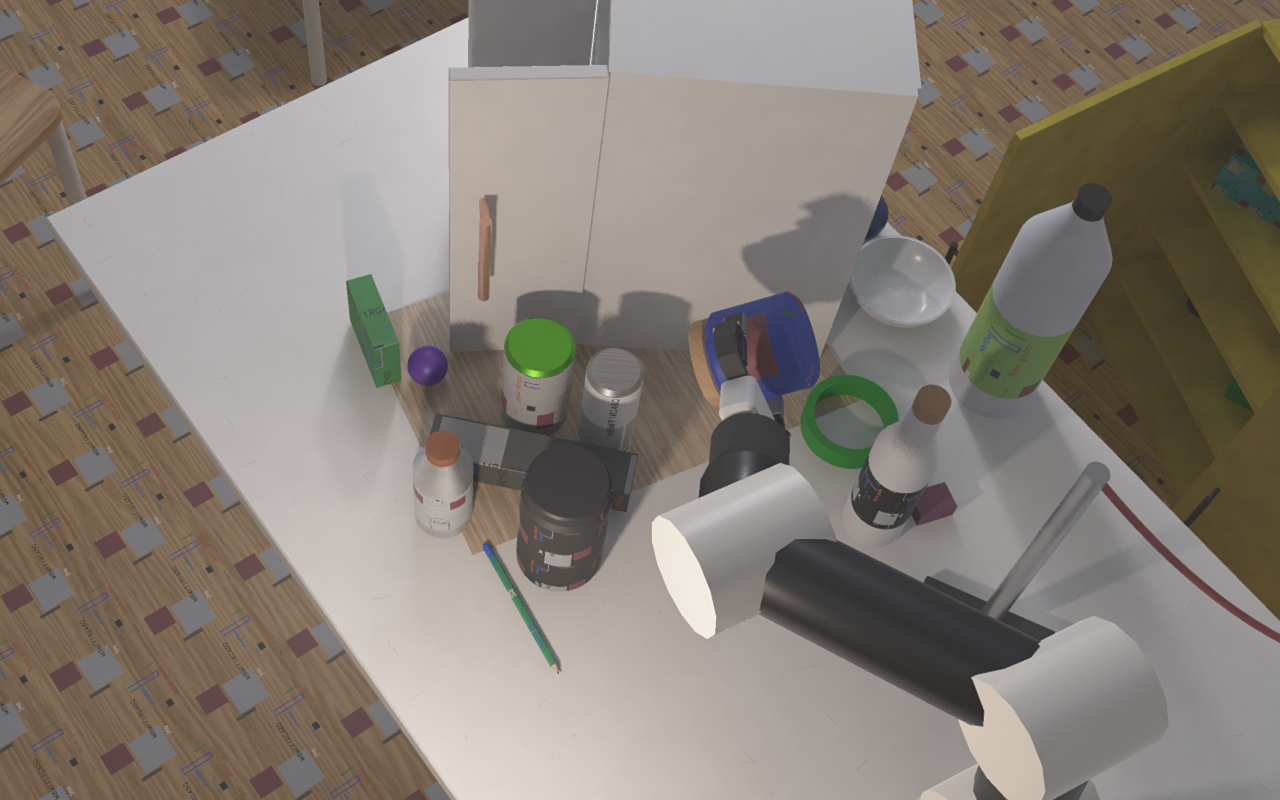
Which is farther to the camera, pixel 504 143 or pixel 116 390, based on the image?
pixel 116 390

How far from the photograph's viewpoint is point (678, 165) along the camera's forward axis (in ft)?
4.441

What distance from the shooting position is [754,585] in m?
1.140

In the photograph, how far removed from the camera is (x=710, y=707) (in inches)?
55.94

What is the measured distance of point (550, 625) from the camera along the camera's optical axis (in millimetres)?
1445

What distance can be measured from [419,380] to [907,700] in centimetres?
55.4

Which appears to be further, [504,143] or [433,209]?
[433,209]

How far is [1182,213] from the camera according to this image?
2.583 meters

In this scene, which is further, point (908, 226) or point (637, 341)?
point (908, 226)

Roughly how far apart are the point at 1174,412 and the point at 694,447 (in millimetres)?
1466

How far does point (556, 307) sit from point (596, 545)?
10.18 inches

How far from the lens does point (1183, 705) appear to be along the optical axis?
146.9cm

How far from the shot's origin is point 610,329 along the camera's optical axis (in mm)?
1576

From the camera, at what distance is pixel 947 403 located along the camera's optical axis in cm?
133.7

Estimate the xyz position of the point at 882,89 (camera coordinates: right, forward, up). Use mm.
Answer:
(196, 1274, 251)

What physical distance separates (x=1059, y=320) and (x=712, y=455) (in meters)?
0.405

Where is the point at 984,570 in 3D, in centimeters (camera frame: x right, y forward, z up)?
(33.2, 151.9, -16.5)

